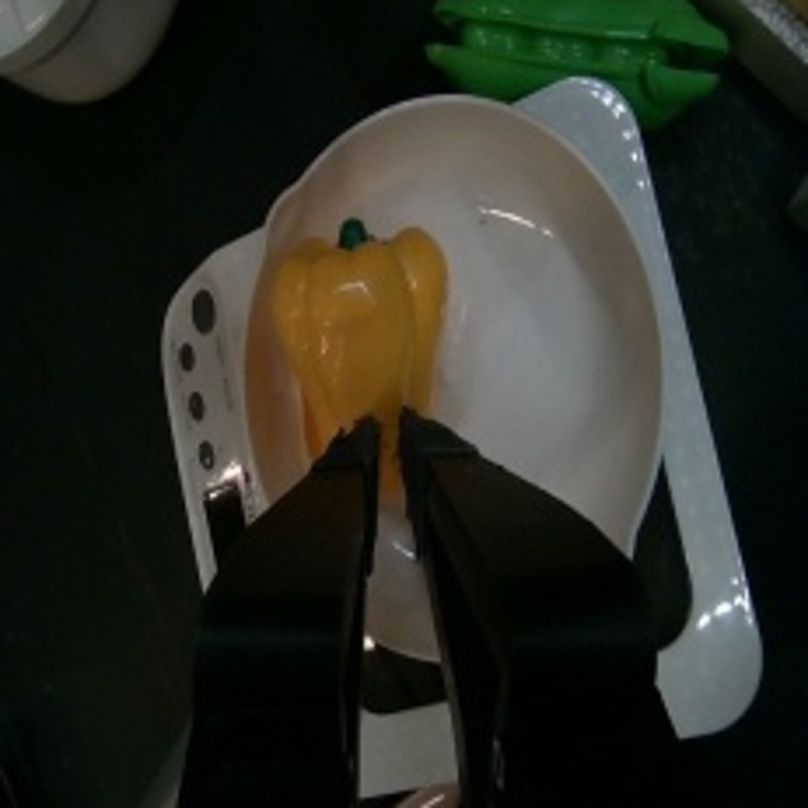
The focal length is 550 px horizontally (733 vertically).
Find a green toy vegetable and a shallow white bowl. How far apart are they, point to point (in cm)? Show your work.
Green toy vegetable: pixel (578, 36), depth ~ 17.0 cm
Shallow white bowl: pixel (561, 351), depth ~ 16.1 cm
Difference across the image ~ 7.4 cm
Depth difference = 17.0 - 16.1 = 0.9 cm
Total distance = sqrt(difference across the image**2 + depth difference**2) = sqrt(7.4**2 + 0.9**2) = 7.5 cm
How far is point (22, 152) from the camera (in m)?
0.27
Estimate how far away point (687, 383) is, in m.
0.16
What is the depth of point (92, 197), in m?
0.25
